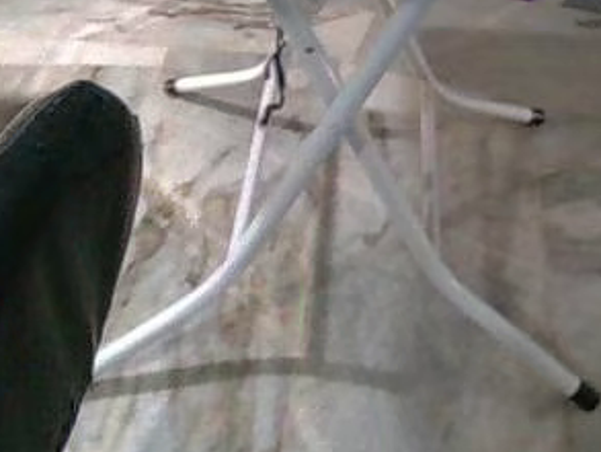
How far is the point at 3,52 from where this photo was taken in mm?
1447

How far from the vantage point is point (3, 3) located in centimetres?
155.3

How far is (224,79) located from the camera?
128.8cm

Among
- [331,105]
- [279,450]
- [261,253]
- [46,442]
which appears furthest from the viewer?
[261,253]

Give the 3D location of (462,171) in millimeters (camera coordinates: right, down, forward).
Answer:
(238, -80, 1215)

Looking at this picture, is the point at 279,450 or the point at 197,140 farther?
the point at 197,140

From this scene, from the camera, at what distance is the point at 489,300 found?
106.2cm

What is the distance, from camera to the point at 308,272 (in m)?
1.108

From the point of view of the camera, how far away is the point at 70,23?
150.2 centimetres

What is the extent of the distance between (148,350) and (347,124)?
431 millimetres

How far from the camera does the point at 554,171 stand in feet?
3.967

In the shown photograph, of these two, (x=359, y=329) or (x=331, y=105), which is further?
(x=359, y=329)

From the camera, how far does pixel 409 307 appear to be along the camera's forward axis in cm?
106.1

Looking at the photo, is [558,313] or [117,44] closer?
[558,313]

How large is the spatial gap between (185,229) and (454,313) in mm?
381

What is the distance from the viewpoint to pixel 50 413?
8.1 centimetres

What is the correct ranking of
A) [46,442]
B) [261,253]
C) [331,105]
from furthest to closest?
[261,253] > [331,105] > [46,442]

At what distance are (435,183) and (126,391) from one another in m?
0.506

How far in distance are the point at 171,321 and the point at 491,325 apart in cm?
35.8

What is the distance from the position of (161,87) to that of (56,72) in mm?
187

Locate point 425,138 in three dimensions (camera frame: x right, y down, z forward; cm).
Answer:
(19.1, -13.3, 125.7)

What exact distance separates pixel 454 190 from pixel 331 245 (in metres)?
0.201

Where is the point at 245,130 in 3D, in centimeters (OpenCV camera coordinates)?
(-8.4, -14.9, 129.7)
